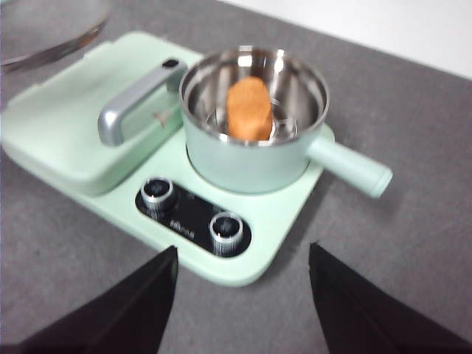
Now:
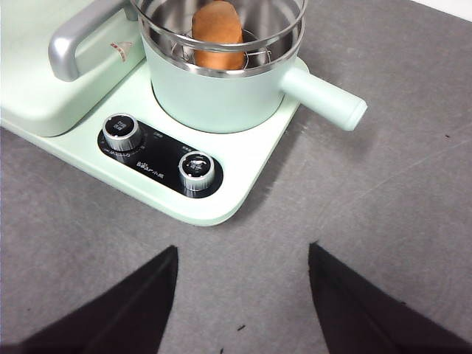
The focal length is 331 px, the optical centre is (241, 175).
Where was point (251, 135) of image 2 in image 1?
[279, 196]
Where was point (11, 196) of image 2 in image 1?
[52, 250]
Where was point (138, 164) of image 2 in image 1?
[171, 223]
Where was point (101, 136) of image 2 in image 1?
[139, 196]
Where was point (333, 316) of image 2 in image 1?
on the gripper
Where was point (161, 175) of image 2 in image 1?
[192, 234]
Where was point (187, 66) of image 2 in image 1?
[220, 137]
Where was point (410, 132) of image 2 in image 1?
[438, 194]
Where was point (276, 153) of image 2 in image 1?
[303, 212]
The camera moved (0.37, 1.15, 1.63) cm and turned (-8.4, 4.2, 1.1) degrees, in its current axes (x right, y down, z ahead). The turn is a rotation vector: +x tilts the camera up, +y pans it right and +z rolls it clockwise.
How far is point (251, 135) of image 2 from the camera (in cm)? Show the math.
Same point in image 1: (279, 196)
Lens distortion: small
Corrected for the turn = (279, 196) rotated by (8.4, -4.2, -1.1) degrees = (255, 147)
Shift in y = 147 − 135 = 12 px
Pixels from centre = 147 − 175 = -28 px
Depth = (focal length × move down − pixels from centre × move ahead) / shift = (331 × 1.15 − (-28) × 1.63) / 12 = (380.65 − (-45.64)) / 12 = 426.29 / 12 = 35.5 cm
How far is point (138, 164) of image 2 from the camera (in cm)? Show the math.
Same point in image 1: (171, 223)
Lens distortion: small
Corrected for the turn = (171, 223) rotated by (8.4, -4.2, -1.1) degrees = (147, 176)
Shift in y = 176 − 164 = 12 px
Pixels from centre = 176 − 175 = 1 px
Depth = (focal length × move down − pixels from centre × move ahead) / shift = (331 × 1.15 − 1 × 1.63) / 12 = (380.65 − 1.63) / 12 = 379.02 / 12 = 31.6 cm
